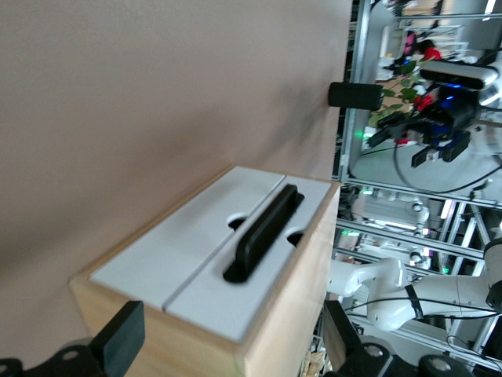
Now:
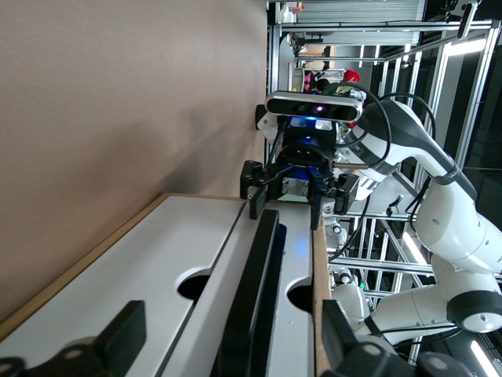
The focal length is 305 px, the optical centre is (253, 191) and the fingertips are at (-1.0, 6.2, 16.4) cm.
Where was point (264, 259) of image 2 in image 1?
[272, 210]
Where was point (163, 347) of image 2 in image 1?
[213, 246]
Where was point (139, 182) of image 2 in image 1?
[212, 152]
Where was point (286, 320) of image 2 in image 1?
[280, 247]
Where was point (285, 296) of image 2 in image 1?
[285, 236]
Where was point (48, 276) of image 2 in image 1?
[162, 205]
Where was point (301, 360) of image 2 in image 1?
[279, 265]
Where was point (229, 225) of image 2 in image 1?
[268, 191]
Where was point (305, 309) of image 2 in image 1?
[293, 244]
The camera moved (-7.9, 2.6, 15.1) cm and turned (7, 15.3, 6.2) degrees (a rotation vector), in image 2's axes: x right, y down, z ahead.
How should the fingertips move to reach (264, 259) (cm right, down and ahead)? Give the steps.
Match in image 1: (272, 210)
Lens distortion: small
With the camera's turn undone = (272, 210) rotated by (-7, -15.3, -6.2) degrees = (193, 251)
Disparity in x = 193 - 264 = -71 px
Pixels from centre = 193 - 253 = -60 px
Depth = (focal length * move right - pixels from centre * move ahead) / disparity = (305 * (-7.9) - (-60) * 15.1) / (-71) = (-2409.5 - (-906)) / (-71) = -1503.5 / (-71) = 21.2 cm
Right of the camera = (x - centre x) * depth / focal length = (264 - 253) * 21.2 / 305 = 0.8 cm
Down from the camera = (y - centre y) * depth / focal length = (259 - 191) * 21.2 / 305 = 4.7 cm
Offset = (right, down, depth) - fingertips = (0.8, 4.7, 21.2) - (-1.0, 6.2, 16.4) = (1.8, -1.5, 4.8) cm
Between the fingers? no
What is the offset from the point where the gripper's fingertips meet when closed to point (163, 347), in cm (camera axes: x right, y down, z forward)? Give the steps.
Match in image 1: (213, 246)
Lens distortion: small
With the camera's turn undone = (213, 246) rotated by (-7, -15.3, -6.2) degrees = (131, 301)
Disparity in y = 301 - 347 = -46 px
Pixels from centre = 301 - 191 = 110 px
Depth = (focal length * move down - pixels from centre * move ahead) / disparity = (305 * 2.6 - 110 * 15.1) / (-46) = (793 - 1661) / (-46) = -868 / (-46) = 18.9 cm
Right of the camera = (x - centre x) * depth / focal length = (163 - 253) * 18.9 / 305 = -5.6 cm
Down from the camera = (y - centre y) * depth / focal length = (347 - 191) * 18.9 / 305 = 9.7 cm
Offset = (right, down, depth) - fingertips = (-5.6, 9.7, 18.9) - (-1.0, 6.2, 16.4) = (-4.6, 3.5, 2.5) cm
Between the fingers? no
